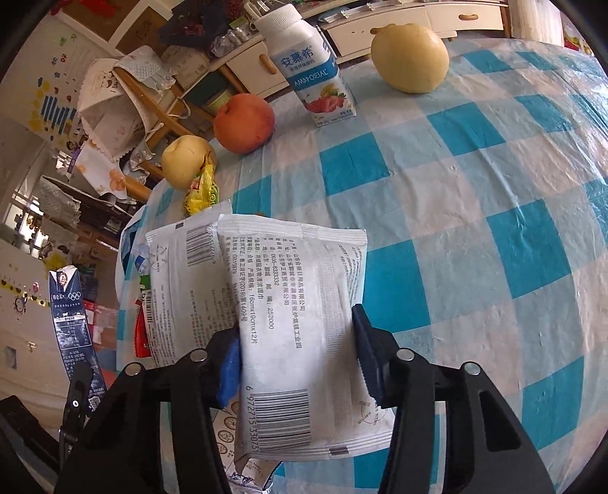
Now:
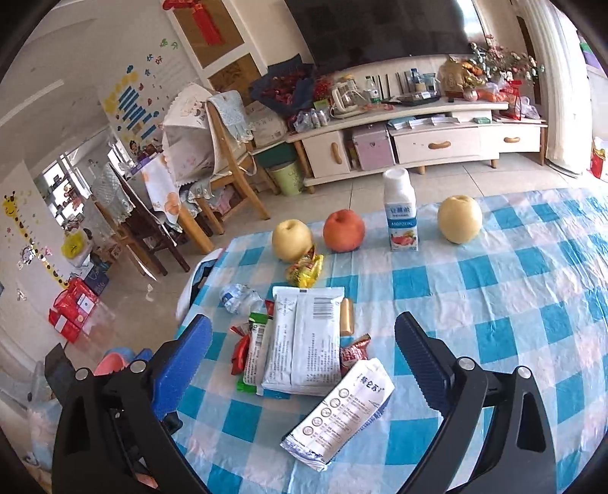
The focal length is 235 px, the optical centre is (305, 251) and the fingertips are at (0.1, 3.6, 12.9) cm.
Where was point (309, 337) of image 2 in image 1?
[188, 299]
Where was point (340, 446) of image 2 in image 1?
[272, 468]
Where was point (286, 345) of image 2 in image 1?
[167, 317]
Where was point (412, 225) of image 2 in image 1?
[328, 75]
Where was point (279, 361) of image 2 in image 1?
[165, 344]
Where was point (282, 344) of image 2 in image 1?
[163, 317]
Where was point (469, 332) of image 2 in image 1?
[479, 235]
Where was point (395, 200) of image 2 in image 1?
[282, 45]
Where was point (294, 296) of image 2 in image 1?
[167, 238]
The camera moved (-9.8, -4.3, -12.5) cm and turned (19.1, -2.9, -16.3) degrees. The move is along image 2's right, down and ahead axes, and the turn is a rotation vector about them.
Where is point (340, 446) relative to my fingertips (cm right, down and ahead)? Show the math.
Same point in image 1: (272, 468)
Lens distortion: too large to triangulate
Estimated depth ≈ 17.3 cm
Right of the camera ≈ 3.5 cm
Down from the camera ≈ 19.6 cm
From the fingertips = (right, down, depth) − fingertips = (3.5, 19.6, 17.3) − (0.1, 3.6, 12.9) = (3.4, 16.0, 4.4) cm
Would closing now pinch that exact spot? no
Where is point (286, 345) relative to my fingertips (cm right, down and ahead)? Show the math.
Same point in image 1: (167, 317)
Lens distortion: too large to triangulate
Estimated depth ≈ 26.9 cm
Right of the camera ≈ -2.3 cm
Down from the camera ≈ 11.4 cm
From the fingertips = (right, down, depth) − fingertips = (-2.3, 11.4, 26.9) − (0.1, 3.6, 12.9) = (-2.4, 7.8, 14.0) cm
Would closing now pinch that exact spot? no
